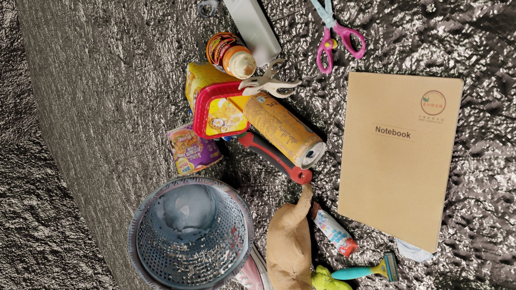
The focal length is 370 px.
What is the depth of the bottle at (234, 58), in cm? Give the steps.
Edges: (211, 36), (251, 76)
True size: about 9.2 cm
Apparent size = sqrt((251 - 211)^2 + (76 - 36)^2) = 57 px
Distance from the camera = focal length * true size / apparent size = 370 * 9.2 / 57 = 59.7 cm
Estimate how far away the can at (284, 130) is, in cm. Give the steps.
Edges: (246, 96), (317, 160)
True size: about 15.6 cm
Apparent size = sqrt((317 - 246)^2 + (160 - 96)^2) = 96 px
Distance from the camera = focal length * true size / apparent size = 370 * 15.6 / 96 = 60.1 cm
